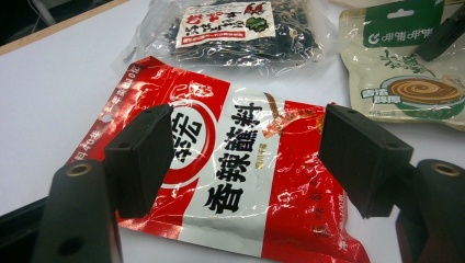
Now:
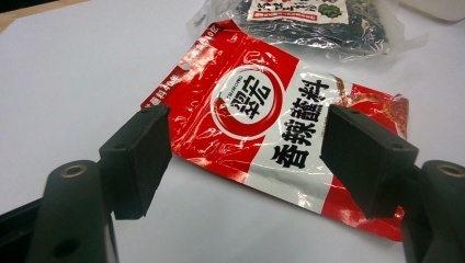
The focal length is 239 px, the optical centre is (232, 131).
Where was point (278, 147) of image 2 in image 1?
[212, 189]
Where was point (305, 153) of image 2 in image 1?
[239, 192]
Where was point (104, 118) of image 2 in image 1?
[28, 190]
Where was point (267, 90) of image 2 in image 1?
[197, 125]
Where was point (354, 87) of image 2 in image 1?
[287, 104]
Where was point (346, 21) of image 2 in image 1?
[273, 33]
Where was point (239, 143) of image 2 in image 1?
[171, 192]
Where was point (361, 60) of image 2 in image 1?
[294, 71]
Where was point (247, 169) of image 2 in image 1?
[180, 222]
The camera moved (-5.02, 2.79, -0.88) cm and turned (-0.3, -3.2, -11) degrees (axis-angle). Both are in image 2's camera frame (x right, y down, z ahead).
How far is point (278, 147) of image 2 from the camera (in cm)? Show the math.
Match in image 1: (212, 189)
Lens distortion: small
Without the rotation = (212, 189) rotated by (0.3, 3.2, 11) degrees = (215, 184)
Disparity in x = 215 - 278 = -63 px
Pixels from centre = 215 - 232 = -17 px
Depth = (focal length * move right - pixels from centre * move ahead) / disparity = (239 * (-5.02) - (-17) * (-0.88)) / (-63) = (-1199.78 - 14.96) / (-63) = -1214.74 / (-63) = 19.3 cm
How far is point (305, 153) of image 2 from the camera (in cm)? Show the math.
Match in image 1: (239, 192)
Lens distortion: small
Without the rotation = (239, 192) rotated by (0.3, 3.2, 11) degrees = (241, 192)
Disparity in x = 241 - 305 = -64 px
Pixels from centre = 241 - 232 = 9 px
Depth = (focal length * move right - pixels from centre * move ahead) / disparity = (239 * (-5.02) - 9 * (-0.88)) / (-64) = (-1199.78 - (-7.92)) / (-64) = -1191.86 / (-64) = 18.6 cm
